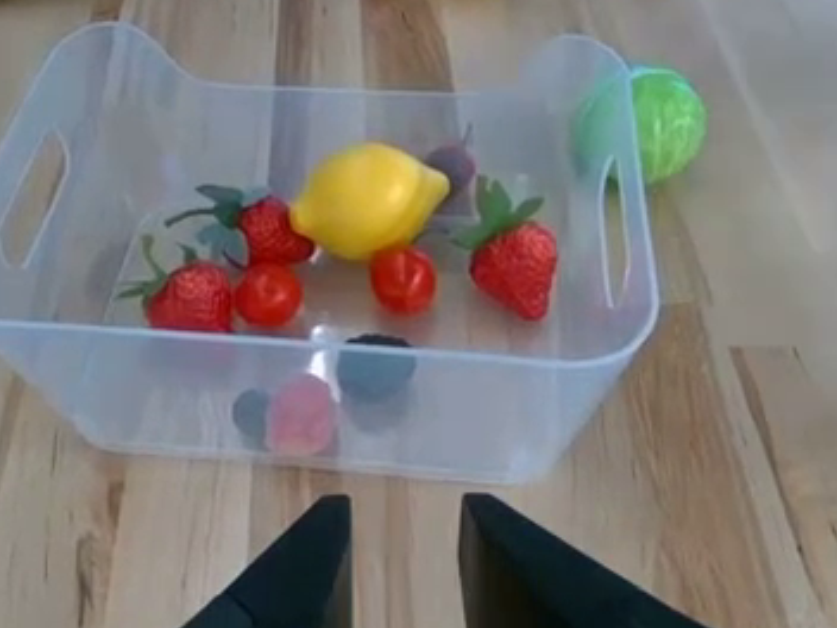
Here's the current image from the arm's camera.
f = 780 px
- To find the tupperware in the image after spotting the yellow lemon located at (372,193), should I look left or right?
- Left
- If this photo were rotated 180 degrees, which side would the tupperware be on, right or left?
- Right
